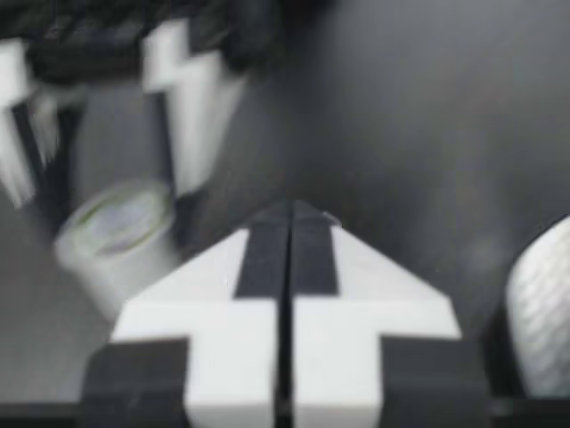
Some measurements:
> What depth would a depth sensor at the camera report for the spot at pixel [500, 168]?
362 millimetres from the camera.
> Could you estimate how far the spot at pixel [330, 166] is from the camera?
Roughly 391 millimetres.
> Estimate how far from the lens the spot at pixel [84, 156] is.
Close to 444 millimetres.
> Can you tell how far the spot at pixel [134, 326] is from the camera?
About 69 millimetres from the camera.
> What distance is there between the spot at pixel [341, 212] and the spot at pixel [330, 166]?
Estimated: 40 millimetres.
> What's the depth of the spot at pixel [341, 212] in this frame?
Close to 368 millimetres.
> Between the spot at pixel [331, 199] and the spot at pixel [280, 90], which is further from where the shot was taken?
My answer is the spot at pixel [280, 90].
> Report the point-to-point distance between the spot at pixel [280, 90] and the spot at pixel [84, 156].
161 millimetres or so.
